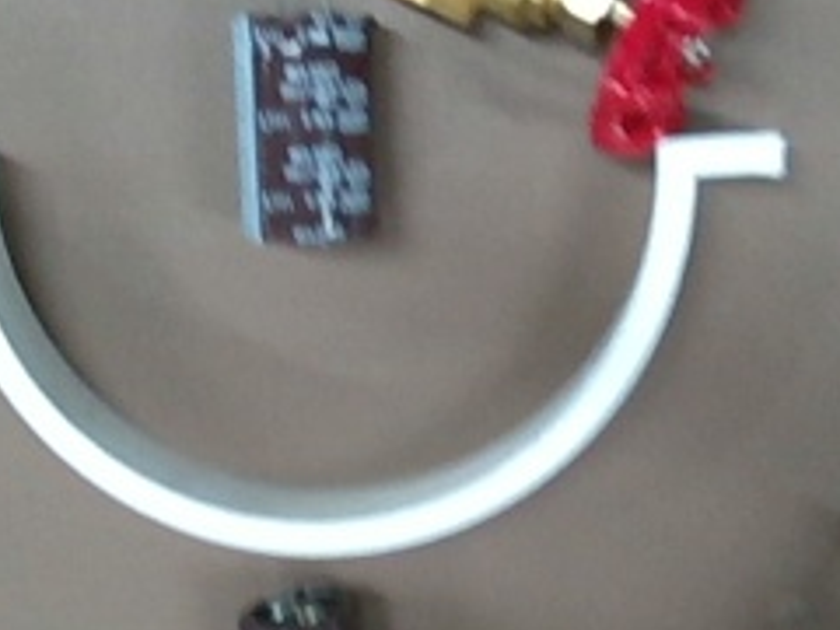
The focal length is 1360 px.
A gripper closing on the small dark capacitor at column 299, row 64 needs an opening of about 3 cm.
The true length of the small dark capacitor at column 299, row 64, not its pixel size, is 5 cm.
